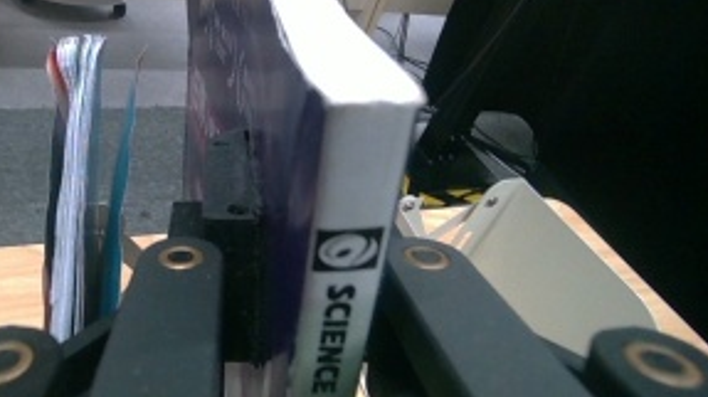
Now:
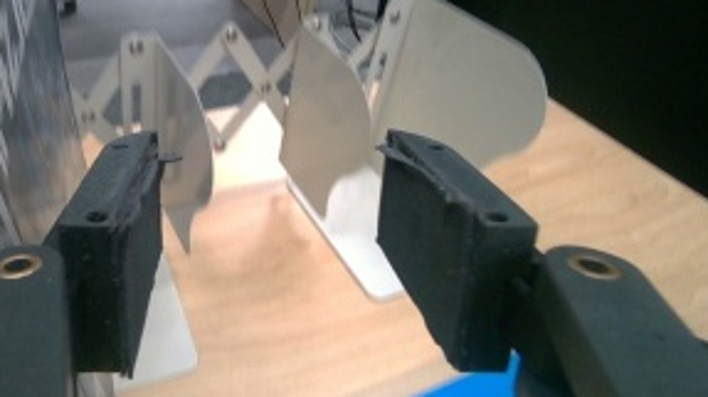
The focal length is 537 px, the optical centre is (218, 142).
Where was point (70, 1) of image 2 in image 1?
[120, 4]
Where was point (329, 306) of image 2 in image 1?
out of view
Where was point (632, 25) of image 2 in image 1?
[702, 143]
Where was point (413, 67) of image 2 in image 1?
[500, 250]
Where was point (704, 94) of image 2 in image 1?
out of view
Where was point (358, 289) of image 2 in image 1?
out of view
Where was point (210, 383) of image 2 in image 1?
out of view
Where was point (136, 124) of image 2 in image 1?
hidden
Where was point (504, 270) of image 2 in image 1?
on the gripper
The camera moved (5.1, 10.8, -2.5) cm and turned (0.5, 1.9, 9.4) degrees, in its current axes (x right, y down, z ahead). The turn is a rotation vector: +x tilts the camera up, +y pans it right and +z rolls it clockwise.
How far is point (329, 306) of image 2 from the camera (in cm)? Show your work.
In image 1: out of view, so can't triangulate
Estimated depth ~ 37.5 cm
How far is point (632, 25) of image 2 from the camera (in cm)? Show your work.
In image 1: (702, 143)
Lens distortion: small
Without the rotation = (702, 143) rotated by (-0.5, -1.9, -9.4) degrees = (665, 72)
Shift in y = 72 - 25 = 47 px
Pixels from centre = 72 - 142 = -70 px
Depth = (focal length * move down - pixels from centre * move ahead) / shift = (537 * 10.8 - (-70) * (-2.5)) / 47 = (5799.6 - 175) / 47 = 5624.6 / 47 = 119.7 cm
